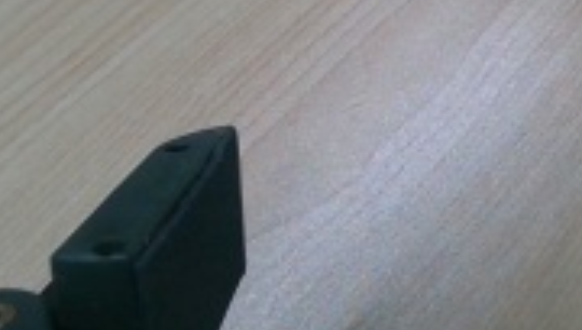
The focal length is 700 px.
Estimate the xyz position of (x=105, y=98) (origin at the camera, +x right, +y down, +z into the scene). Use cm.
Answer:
(-4.0, -1.5, 16.3)

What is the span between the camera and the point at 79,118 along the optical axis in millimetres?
162

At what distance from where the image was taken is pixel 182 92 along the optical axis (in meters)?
0.16

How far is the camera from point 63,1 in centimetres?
18.3

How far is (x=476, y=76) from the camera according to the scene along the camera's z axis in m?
0.14

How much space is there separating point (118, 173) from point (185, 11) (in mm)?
45

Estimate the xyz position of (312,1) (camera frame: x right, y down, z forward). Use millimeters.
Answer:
(5, -39, 166)

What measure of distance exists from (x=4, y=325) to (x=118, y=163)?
86 mm

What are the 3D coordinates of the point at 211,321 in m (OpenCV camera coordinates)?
(-0.009, 0.020, 0.091)

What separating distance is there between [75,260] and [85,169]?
0.09 metres

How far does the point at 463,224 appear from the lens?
0.424 ft

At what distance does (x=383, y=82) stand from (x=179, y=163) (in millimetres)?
70

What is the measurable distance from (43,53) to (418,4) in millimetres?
89

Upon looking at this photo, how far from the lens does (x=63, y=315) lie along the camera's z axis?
2.86 inches

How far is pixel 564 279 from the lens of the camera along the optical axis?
11.9 centimetres

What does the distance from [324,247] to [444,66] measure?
0.157 feet

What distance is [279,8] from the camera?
0.17 m

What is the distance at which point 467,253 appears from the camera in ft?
0.41
